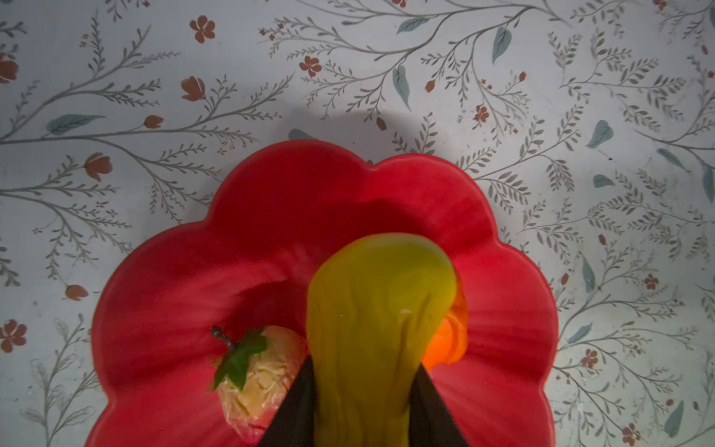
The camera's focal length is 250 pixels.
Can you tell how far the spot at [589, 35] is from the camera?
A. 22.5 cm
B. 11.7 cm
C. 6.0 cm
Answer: A.
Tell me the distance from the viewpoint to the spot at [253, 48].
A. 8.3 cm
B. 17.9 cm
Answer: B.
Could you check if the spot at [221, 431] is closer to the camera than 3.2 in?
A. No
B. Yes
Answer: A.
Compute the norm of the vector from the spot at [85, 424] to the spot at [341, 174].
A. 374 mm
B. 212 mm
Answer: B.
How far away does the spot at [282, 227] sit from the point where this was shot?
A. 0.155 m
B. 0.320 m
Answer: A.
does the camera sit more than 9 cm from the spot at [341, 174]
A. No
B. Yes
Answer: B.
